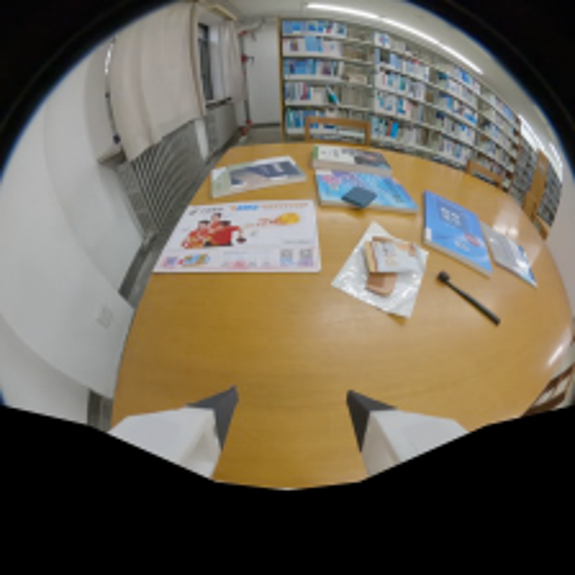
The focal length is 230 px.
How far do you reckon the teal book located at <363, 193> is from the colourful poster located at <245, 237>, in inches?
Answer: 11.9 inches
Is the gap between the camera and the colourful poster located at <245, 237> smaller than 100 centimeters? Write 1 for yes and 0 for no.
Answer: 1
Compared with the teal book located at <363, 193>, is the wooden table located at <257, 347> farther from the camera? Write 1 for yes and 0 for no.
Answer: 0
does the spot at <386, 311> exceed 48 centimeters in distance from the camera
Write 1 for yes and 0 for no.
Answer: 0
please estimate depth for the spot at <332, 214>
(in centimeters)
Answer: 46.4 centimeters
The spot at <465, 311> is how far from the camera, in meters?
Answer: 0.304 meters
